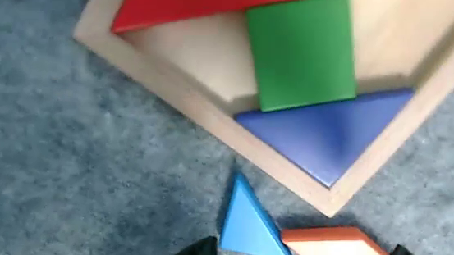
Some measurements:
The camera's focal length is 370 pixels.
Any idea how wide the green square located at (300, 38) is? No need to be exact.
about 34 mm

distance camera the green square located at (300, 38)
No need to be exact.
about 128 mm

